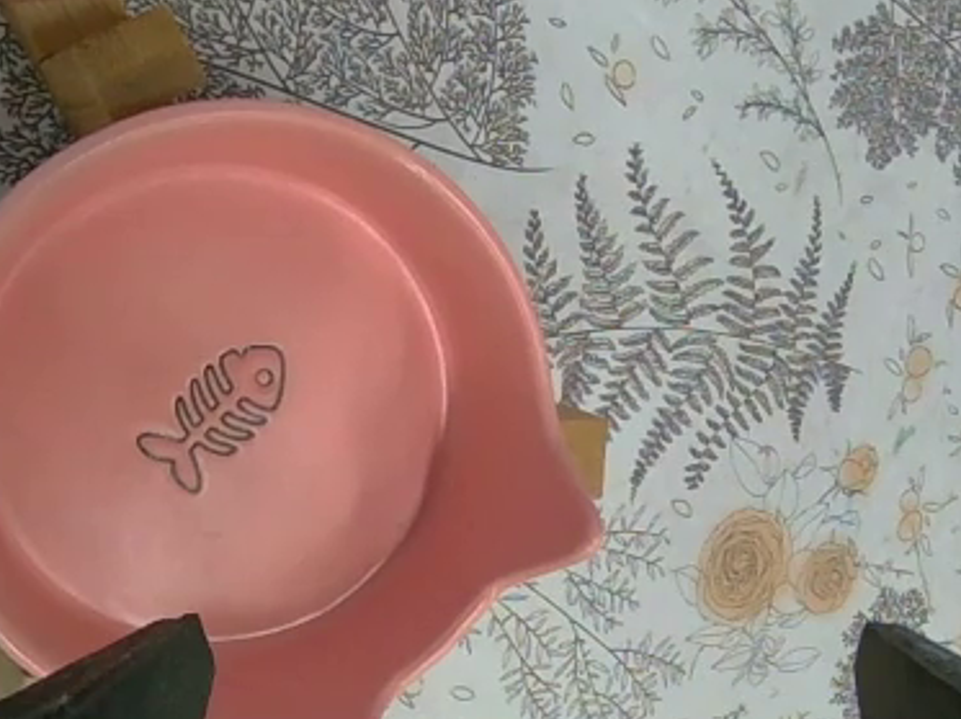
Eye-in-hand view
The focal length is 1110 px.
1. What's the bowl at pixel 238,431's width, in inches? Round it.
Roughly 5 in.
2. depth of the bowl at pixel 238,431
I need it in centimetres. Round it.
Close to 24 cm.
